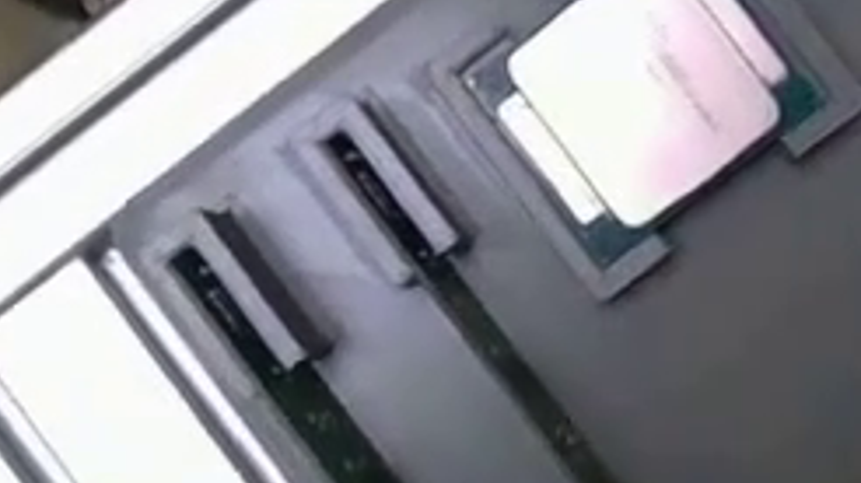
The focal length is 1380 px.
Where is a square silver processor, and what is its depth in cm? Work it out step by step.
Position in the image: (645, 78)
Edges: (575, 1), (709, 180)
Size in the image = sqrt((709 - 575)^2 + (180 - 1)^2) = 224 px
Real size ≈ 4.3 cm
Depth = focal length * real size / size in the image = 1380 * 4.3 / 224 = 26.5 cm
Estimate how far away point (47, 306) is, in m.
0.292
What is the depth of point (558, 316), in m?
0.277
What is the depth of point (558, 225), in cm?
26.6
